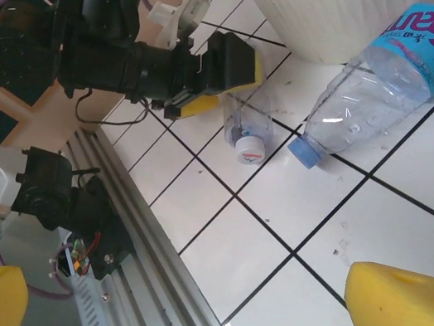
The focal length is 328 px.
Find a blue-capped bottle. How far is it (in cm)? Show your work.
Pixel: (364, 91)
Edges: (352, 60), (404, 117)
Apparent size = √((404 − 352)² + (117 − 60)²) = 77 px
True size ≈ 6.7 cm
Depth = focal length × true size / apparent size = 328 × 6.7 / 77 = 28.5 cm
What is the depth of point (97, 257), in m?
0.467
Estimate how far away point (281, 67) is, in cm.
44.4
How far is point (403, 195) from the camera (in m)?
0.272
